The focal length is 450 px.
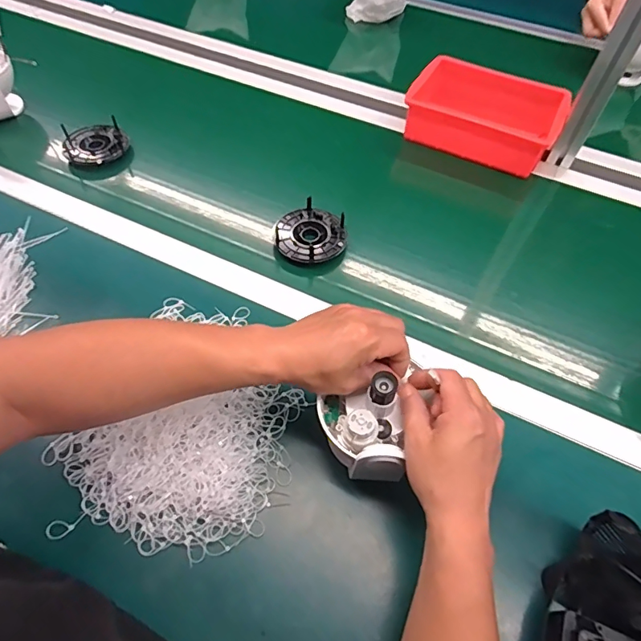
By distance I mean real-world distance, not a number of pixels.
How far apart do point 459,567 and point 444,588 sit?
0.02 metres

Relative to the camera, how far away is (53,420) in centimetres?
35.7

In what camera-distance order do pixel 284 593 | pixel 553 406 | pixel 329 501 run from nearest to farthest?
pixel 284 593 < pixel 329 501 < pixel 553 406

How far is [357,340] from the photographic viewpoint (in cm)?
38.2

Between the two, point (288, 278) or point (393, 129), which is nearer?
point (288, 278)

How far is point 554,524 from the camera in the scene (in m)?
0.44

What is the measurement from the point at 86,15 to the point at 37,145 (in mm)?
413

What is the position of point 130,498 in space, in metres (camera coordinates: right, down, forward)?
(-0.179, 0.167, 0.426)

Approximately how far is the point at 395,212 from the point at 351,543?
2.103ft

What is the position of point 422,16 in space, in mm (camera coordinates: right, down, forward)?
(240, -713, 1062)

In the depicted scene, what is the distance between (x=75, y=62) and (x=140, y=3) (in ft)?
3.20

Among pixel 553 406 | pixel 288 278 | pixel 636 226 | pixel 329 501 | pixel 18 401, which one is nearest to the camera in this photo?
pixel 18 401

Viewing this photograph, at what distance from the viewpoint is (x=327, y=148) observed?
944 mm

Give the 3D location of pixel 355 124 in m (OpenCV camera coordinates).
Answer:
(0.066, -0.371, 0.859)

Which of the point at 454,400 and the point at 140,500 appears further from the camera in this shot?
the point at 140,500

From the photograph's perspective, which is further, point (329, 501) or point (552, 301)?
point (552, 301)

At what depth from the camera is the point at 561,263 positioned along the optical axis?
0.83 meters

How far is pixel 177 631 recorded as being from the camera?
38.1 centimetres

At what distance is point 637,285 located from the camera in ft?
2.53

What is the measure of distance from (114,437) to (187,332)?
0.509 ft

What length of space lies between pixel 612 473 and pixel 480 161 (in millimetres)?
496

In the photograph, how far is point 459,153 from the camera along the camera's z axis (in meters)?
0.74

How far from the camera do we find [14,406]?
0.34m
